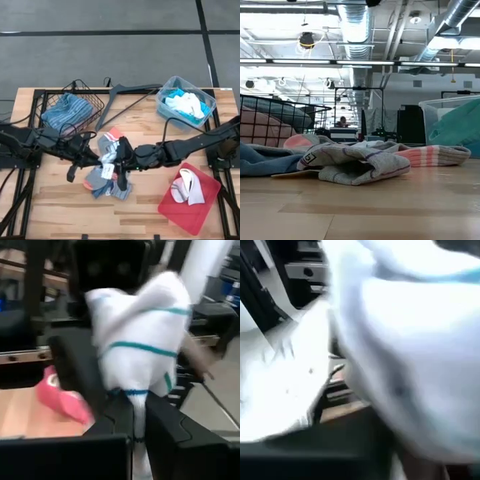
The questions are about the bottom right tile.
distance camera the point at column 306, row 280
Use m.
That's 0.16 m.
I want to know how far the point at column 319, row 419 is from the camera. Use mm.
I'd estimate 562 mm.
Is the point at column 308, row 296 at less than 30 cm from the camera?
yes
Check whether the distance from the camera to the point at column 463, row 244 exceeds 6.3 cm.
yes
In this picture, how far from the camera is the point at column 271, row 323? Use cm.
That's 46 cm.
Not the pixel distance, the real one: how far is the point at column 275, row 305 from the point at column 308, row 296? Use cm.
My estimate is 32 cm.
